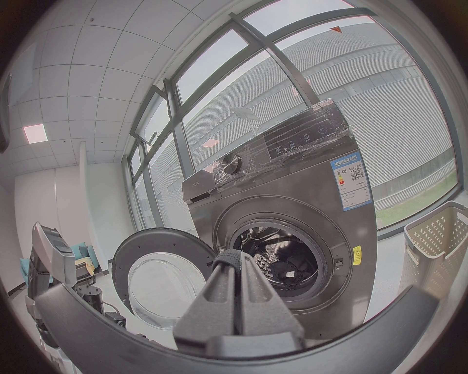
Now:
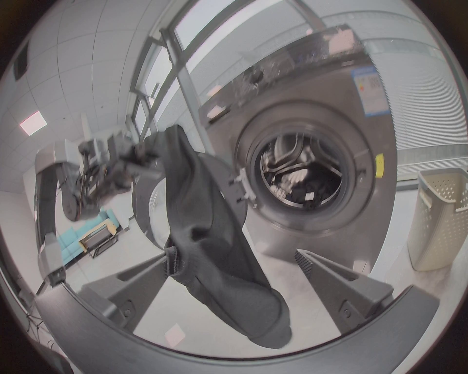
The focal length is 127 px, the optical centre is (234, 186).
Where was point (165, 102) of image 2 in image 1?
[159, 151]
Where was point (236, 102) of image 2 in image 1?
[215, 189]
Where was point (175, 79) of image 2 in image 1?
[171, 133]
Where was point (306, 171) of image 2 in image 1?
[288, 242]
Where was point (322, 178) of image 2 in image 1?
[303, 254]
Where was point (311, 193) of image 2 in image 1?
[292, 272]
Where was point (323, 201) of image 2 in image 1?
[304, 281]
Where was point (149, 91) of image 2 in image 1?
[147, 137]
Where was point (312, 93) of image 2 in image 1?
[288, 191]
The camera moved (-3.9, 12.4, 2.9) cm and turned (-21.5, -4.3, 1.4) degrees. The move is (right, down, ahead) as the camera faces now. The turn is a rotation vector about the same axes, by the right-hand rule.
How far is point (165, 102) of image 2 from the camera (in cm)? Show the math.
Match in image 1: (159, 151)
Lens distortion: too large to triangulate
Depth ≈ 179.5 cm
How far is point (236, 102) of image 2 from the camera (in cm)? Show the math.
Match in image 1: (215, 189)
Lens distortion: too large to triangulate
Depth ≈ 35.1 cm
